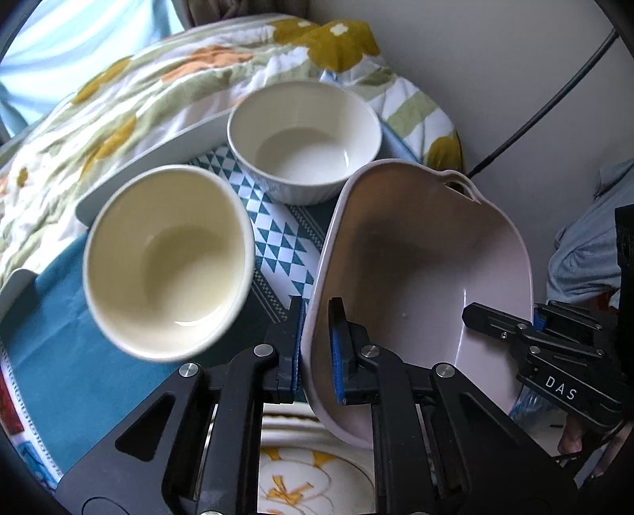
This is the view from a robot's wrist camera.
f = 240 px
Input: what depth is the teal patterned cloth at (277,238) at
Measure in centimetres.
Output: Depth: 19.0 cm.
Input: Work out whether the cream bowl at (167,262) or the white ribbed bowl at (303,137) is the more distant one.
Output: The white ribbed bowl is the farther one.
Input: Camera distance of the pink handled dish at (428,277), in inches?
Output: 6.8 in or so.
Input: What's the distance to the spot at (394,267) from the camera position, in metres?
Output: Depth: 0.172 m.
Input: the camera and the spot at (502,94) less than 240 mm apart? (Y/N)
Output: N
